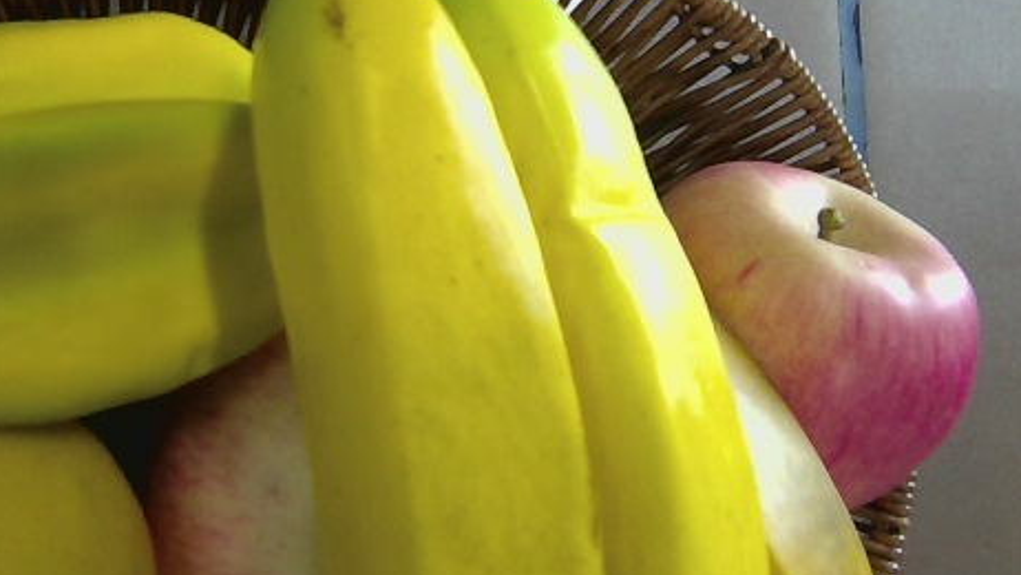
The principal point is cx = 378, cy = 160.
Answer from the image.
Estimate the offset from the camera to the red apple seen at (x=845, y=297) in inches, expressed along x right, y down, z forward.
Answer:
(3.8, 1.1, 8.3)
pos of the banana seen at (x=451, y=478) relative to cam, x right, y down, z forward, in inches
Answer:
(0.3, 1.5, 4.8)
